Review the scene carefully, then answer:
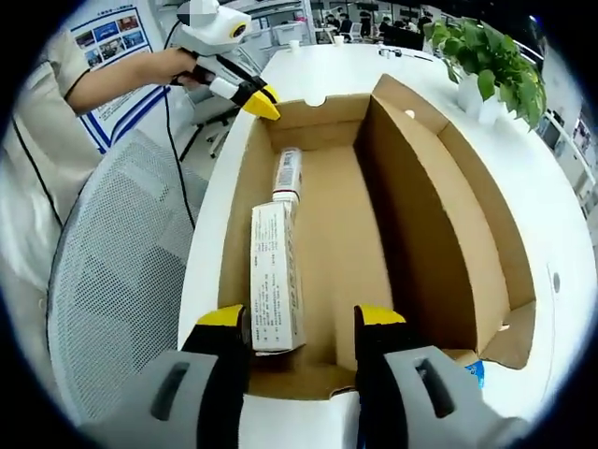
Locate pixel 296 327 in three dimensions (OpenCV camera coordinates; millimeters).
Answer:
(-3, 78, 130)

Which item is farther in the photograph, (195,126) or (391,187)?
(195,126)

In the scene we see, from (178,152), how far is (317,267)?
210.5cm

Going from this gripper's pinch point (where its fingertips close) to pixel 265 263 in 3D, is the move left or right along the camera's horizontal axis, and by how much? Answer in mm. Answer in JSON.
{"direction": "left", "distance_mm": 36}

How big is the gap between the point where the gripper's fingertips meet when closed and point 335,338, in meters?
0.062

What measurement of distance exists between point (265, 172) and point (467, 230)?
21.7 cm

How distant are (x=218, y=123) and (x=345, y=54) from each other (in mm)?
1549

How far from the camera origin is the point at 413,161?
14.6cm

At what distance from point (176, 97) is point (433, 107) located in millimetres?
2122

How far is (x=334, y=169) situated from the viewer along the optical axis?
10.26 inches

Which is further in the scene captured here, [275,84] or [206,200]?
[275,84]

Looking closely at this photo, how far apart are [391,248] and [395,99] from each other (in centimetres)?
20.2

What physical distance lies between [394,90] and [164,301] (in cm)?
43.2

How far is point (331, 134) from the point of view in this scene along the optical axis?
262mm

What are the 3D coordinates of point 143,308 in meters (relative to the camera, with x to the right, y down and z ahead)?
(-0.206, 0.115, 0.179)

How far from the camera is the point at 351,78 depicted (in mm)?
469

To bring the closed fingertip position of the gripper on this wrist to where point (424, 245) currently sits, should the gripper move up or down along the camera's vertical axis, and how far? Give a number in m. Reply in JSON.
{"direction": "up", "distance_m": 0.035}

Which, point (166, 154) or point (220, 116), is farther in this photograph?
point (220, 116)

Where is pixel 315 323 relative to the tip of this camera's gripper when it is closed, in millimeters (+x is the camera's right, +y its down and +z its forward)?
(3, 40, 38)

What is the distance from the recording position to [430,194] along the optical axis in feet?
0.416

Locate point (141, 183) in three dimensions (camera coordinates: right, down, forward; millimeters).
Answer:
(-223, -52, 208)

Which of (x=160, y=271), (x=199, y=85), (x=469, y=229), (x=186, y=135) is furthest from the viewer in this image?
(x=186, y=135)

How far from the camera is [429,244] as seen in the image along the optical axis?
131 millimetres

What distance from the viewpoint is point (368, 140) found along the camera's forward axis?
246 mm

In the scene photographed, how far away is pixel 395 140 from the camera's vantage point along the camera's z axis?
0.567 ft

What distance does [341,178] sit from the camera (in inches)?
9.89

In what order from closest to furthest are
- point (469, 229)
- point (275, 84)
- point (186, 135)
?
point (469, 229) → point (275, 84) → point (186, 135)
